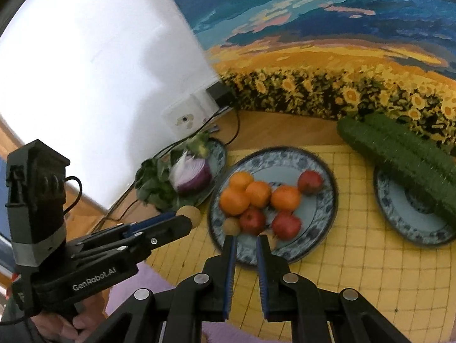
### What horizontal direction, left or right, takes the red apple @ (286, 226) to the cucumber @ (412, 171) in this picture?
right

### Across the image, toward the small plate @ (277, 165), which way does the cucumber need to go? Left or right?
left

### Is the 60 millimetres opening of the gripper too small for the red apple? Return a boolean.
False

